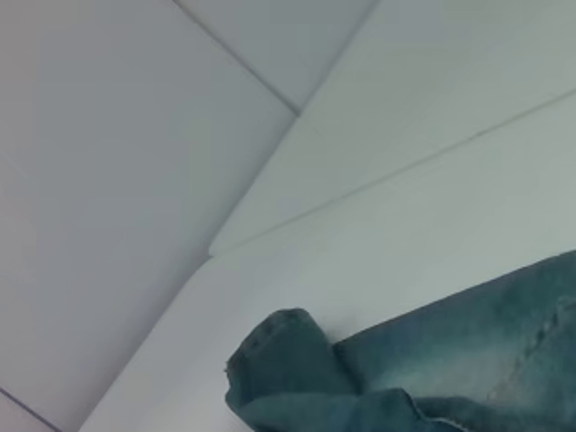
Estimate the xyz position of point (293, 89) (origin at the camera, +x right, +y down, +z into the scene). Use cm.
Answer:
(0.5, -13.0, 112.8)

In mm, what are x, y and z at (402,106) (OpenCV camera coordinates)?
(90, -87, 866)

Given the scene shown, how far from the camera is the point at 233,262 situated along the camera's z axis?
93.9 centimetres

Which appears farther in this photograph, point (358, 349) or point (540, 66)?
point (540, 66)

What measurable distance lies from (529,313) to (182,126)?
63.2 cm

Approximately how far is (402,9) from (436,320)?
0.61m

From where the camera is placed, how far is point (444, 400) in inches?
16.46

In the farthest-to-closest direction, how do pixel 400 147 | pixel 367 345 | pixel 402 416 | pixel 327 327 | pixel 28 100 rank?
pixel 28 100
pixel 400 147
pixel 327 327
pixel 367 345
pixel 402 416

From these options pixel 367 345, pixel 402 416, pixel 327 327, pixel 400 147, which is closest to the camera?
pixel 402 416

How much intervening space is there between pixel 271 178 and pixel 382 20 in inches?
9.00

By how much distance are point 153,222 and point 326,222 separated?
0.27 meters

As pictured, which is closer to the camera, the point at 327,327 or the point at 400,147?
the point at 327,327

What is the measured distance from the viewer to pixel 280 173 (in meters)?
1.03

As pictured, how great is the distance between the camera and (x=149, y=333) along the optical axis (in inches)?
40.09

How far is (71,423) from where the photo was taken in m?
0.97

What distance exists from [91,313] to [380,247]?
386mm

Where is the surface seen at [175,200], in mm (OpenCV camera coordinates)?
(-105, -15, 1046)

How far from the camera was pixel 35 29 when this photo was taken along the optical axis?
39.41 inches

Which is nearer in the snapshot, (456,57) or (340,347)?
(340,347)

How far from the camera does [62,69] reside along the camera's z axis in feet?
3.31

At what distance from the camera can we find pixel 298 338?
61.5 cm

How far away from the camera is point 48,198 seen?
0.99 m

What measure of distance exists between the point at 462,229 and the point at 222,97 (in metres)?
0.52
